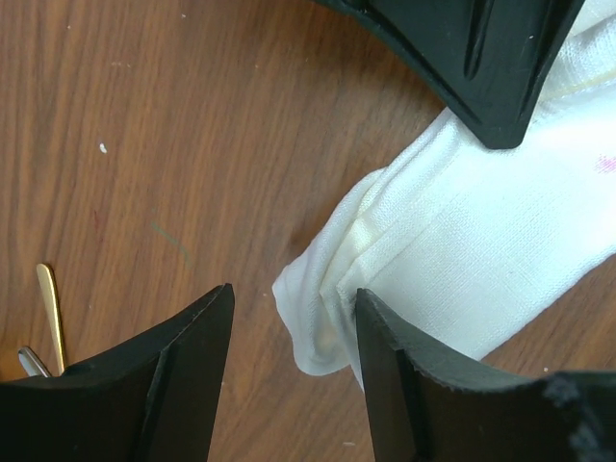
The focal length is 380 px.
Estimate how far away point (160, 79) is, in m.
0.198
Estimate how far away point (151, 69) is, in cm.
19.8
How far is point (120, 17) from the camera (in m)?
0.199
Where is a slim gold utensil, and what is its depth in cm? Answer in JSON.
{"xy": [43, 269], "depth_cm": 24.6}
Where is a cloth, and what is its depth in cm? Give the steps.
Position in the image: (469, 236)
Opposite edges: (419, 138), (552, 302)
Size in the image = sqrt((552 - 419)^2 + (302 - 138)^2) = 211 px
Physical size ≈ 8.6 cm
Depth = focal length * physical size / size in the image = 380 * 8.6 / 211 = 15.5 cm
